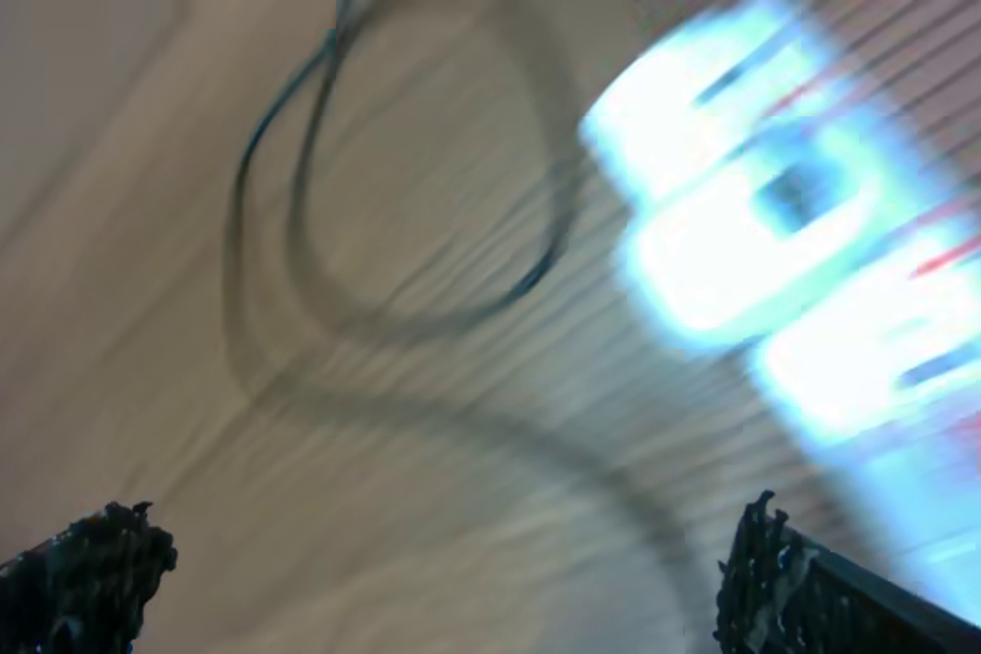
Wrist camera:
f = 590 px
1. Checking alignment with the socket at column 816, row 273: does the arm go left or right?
right
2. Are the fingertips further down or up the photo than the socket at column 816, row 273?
down
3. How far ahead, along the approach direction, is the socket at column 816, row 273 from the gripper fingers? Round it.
8 cm
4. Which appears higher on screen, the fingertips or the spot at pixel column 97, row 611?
the fingertips
